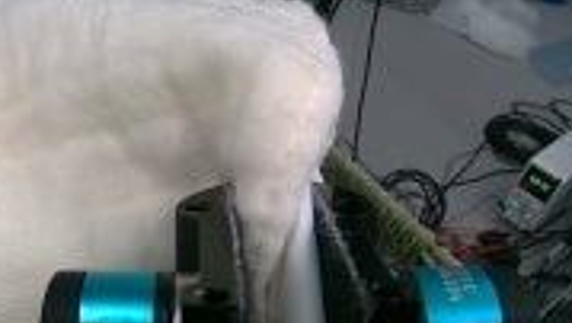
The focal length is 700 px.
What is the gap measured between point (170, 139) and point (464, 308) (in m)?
0.062

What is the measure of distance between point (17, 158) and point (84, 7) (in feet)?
0.102

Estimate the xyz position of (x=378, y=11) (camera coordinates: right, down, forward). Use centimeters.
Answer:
(27.5, -45.7, 223.3)

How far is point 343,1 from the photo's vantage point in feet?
7.313

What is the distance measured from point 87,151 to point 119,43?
0.021m

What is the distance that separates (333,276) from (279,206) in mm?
17

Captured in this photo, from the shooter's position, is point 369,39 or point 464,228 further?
point 369,39

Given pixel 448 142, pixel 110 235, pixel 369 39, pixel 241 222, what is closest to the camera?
pixel 241 222

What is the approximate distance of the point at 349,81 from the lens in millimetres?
1897

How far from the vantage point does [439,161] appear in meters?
1.706

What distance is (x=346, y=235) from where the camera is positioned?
9.1 centimetres

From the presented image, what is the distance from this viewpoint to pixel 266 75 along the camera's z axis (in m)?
0.109

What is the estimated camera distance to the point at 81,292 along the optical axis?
3.12 inches

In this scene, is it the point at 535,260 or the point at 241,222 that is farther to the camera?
the point at 535,260

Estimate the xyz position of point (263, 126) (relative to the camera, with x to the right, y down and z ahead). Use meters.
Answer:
(-0.004, -0.005, 0.107)

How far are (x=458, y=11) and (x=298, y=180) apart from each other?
7.534ft

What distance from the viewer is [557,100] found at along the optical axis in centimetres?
204.7

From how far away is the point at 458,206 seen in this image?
156.9 centimetres

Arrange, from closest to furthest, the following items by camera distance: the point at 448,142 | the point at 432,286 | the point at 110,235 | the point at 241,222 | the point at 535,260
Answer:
the point at 432,286, the point at 241,222, the point at 110,235, the point at 535,260, the point at 448,142

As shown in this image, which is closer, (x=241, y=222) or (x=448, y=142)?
(x=241, y=222)

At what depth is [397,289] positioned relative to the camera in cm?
7.7

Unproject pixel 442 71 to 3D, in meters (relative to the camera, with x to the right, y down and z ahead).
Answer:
(0.427, -0.244, 2.034)

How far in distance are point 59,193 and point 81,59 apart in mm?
26
